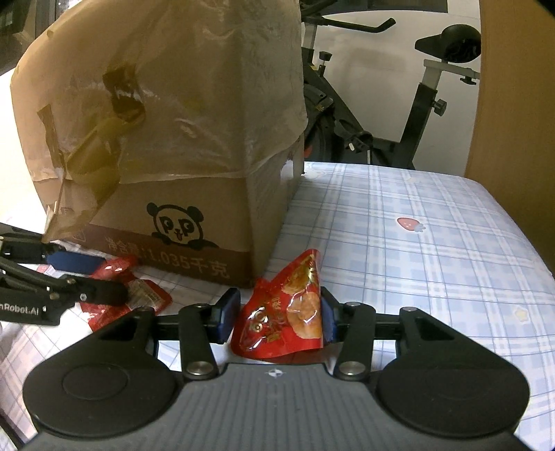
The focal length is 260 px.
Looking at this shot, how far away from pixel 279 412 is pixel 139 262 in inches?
7.81

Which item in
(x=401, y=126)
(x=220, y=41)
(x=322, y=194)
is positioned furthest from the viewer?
(x=401, y=126)

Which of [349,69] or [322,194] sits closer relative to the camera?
[322,194]

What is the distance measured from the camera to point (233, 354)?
0.125 m

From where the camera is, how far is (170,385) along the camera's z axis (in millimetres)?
48

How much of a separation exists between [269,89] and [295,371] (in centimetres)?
14.6

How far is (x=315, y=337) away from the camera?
111mm

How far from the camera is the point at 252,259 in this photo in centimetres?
16.5

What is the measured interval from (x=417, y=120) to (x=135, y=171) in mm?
867

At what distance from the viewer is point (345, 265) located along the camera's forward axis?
0.645 feet

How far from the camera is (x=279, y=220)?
226 millimetres

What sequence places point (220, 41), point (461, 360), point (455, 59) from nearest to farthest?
1. point (461, 360)
2. point (220, 41)
3. point (455, 59)

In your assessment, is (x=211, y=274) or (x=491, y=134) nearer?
(x=211, y=274)

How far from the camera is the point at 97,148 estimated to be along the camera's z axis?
112mm

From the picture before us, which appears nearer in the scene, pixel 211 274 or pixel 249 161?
pixel 249 161

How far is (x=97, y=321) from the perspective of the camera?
5.79 inches

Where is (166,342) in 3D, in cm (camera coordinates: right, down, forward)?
(-6.7, 6.7, 13.8)

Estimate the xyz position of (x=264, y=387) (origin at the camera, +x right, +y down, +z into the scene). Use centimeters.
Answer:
(-0.3, 3.5, 5.1)

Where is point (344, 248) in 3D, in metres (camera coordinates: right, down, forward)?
(0.057, 0.014, 0.214)

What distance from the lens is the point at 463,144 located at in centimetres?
84.1

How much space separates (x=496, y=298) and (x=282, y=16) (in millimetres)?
268

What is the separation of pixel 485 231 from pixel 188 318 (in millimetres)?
297

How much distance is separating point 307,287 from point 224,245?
0.060 m
